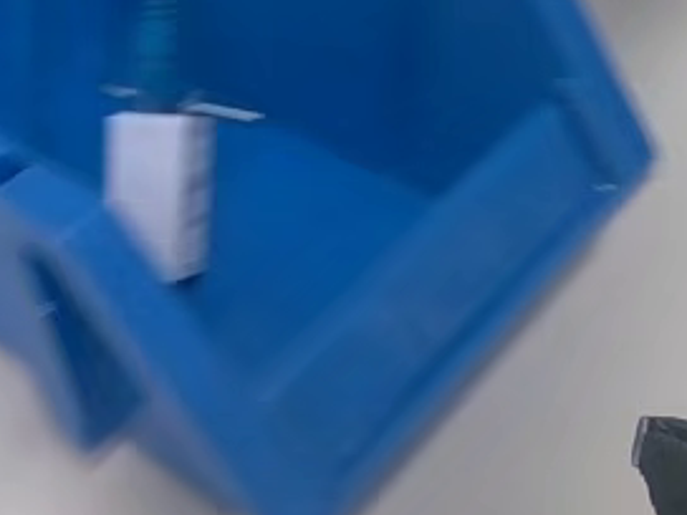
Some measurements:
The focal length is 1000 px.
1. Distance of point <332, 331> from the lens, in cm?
17.2
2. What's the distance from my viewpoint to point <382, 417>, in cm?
17.9
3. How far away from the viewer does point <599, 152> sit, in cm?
21.0
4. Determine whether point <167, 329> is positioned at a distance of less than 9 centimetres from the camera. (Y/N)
N
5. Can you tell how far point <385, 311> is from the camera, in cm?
17.9
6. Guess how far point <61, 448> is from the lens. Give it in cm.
20.3
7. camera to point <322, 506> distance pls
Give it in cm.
17.1
